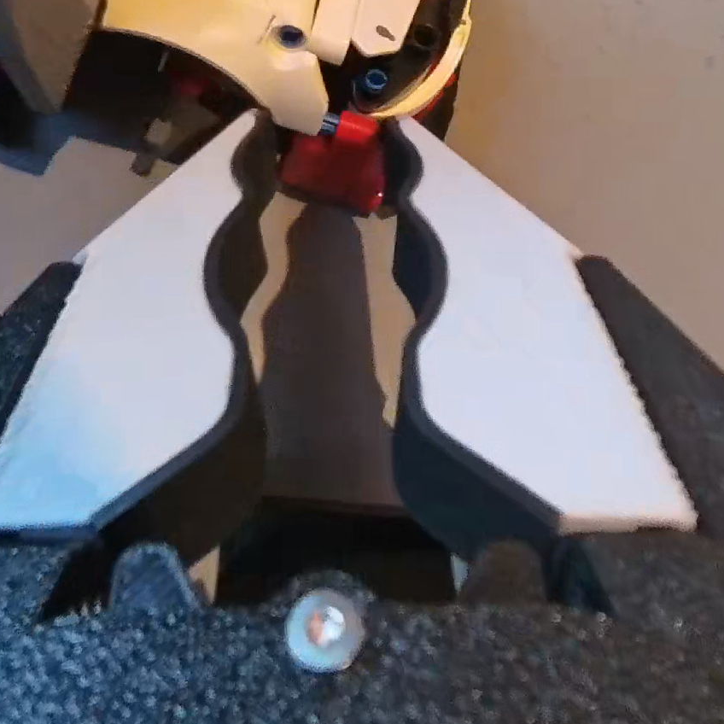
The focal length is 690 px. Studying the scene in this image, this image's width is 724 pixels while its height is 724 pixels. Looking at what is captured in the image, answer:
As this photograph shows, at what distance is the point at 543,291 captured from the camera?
0.092 m

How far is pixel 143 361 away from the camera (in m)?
0.080

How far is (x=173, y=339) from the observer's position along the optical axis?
83mm

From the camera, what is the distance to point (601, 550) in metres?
0.069

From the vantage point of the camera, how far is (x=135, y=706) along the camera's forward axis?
0.178 ft

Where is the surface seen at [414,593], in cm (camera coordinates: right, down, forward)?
(1.0, 4.5, 16.0)

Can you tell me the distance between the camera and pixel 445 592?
16.3 cm

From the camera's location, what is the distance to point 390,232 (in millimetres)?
172

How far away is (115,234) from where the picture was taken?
9.6 cm

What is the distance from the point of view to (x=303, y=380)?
0.516 feet
